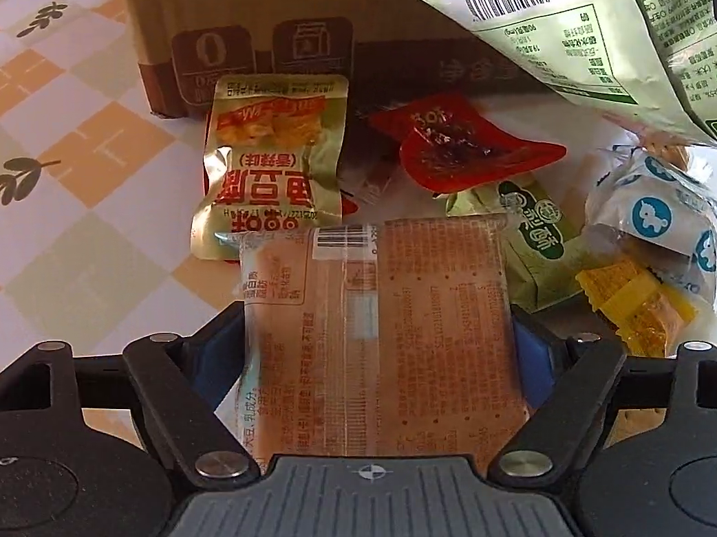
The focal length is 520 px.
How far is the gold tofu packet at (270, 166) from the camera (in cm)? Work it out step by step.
True span: about 5.2 cm
Edges: (203, 162), (335, 171)
Span in the image = sqrt((335 - 203)^2 + (171 - 162)^2) = 132 px
Distance = focal length * true span / span in the image = 520 * 5.2 / 132 = 20.5 cm
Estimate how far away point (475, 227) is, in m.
0.136
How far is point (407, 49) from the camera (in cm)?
23.4
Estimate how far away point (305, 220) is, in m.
0.181
